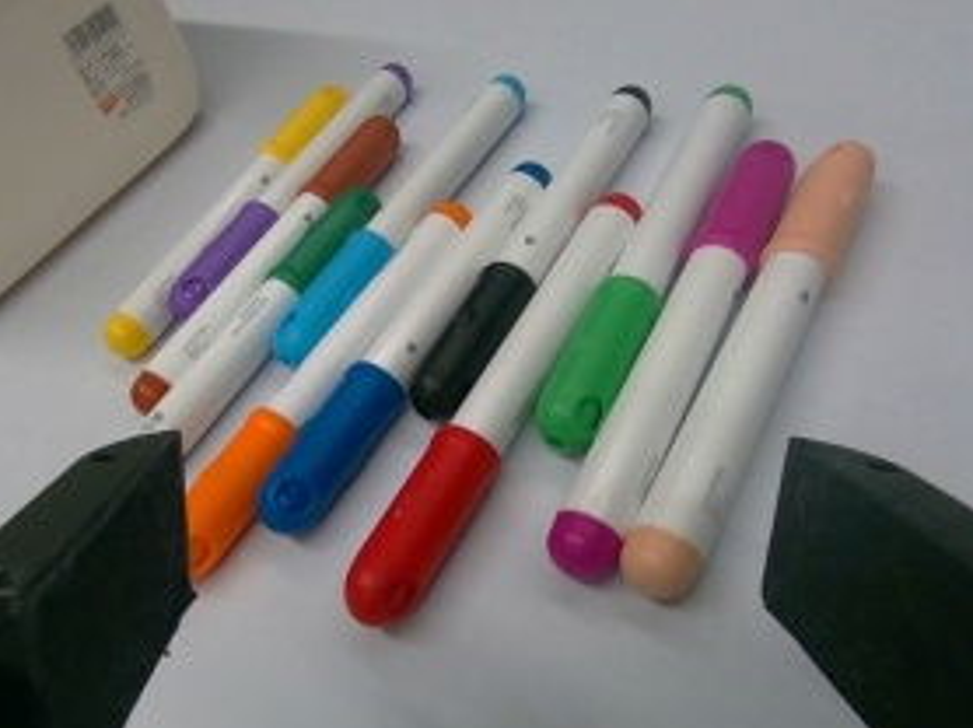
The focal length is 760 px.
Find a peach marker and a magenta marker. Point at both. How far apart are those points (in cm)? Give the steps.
Peach marker: at (750, 369), depth ≈ 16.9 cm
Magenta marker: at (666, 369), depth ≈ 17.4 cm
Gap in the image plane ≈ 1.7 cm
Depth gap = 17.4 - 16.9 = 0.5 cm
Distance = sqrt(gap in the image plane^2 + depth gap^2) = sqrt(1.7^2 + 0.5^2) = 1.8 cm
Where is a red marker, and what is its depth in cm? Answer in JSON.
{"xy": [484, 439], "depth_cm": 17.5}
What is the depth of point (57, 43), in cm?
26.6
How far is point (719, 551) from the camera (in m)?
0.157
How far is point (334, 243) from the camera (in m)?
0.237
